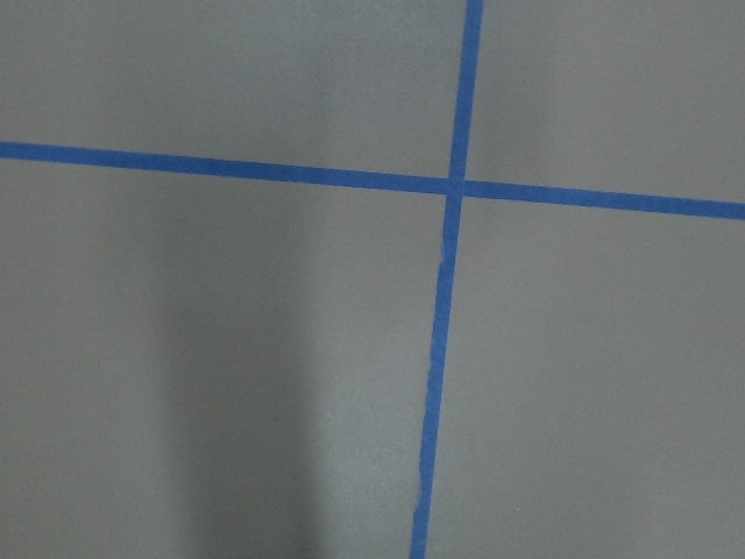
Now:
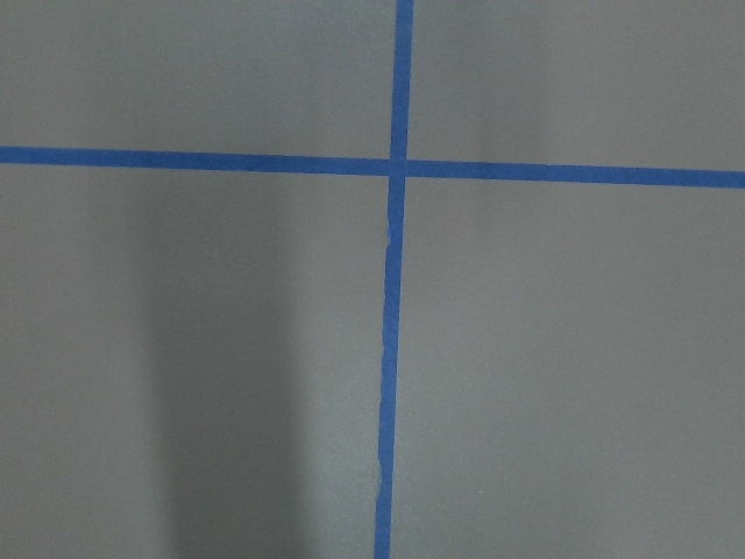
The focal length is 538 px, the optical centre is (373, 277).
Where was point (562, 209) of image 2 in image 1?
[613, 235]
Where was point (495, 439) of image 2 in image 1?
[534, 457]
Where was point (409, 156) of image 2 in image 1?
[467, 177]
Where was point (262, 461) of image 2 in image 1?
[304, 467]
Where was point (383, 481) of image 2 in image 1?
[422, 493]
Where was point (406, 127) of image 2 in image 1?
[466, 148]
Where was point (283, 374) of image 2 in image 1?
[330, 383]
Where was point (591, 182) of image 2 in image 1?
[643, 211]
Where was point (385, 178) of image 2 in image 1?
[442, 197]
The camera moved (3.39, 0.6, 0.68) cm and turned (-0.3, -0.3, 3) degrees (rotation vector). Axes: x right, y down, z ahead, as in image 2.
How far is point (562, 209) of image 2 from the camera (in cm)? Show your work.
Match in image 1: (613, 235)
Lens distortion: small
With the camera's turn undone = (613, 235) rotated by (0.3, 0.3, -3) degrees = (614, 219)
Disparity in x = 614 - 562 = 52 px
Pixels from centre = 614 - 373 = 241 px
Depth = (focal length * move right - pixels from centre * move ahead) / disparity = (538 * 3.39 - 241 * 0.68) / 52 = (1823.82 - 163.88) / 52 = 1659.94 / 52 = 31.9 cm
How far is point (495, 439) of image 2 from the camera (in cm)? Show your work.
Match in image 1: (534, 457)
Lens distortion: small
With the camera's turn undone = (534, 457) rotated by (0.3, 0.3, -3) degrees = (546, 445)
Disparity in x = 546 - 495 = 51 px
Pixels from centre = 546 - 373 = 173 px
Depth = (focal length * move right - pixels from centre * move ahead) / disparity = (538 * 3.39 - 173 * 0.68) / 51 = (1823.82 - 117.64) / 51 = 1706.18 / 51 = 33.5 cm
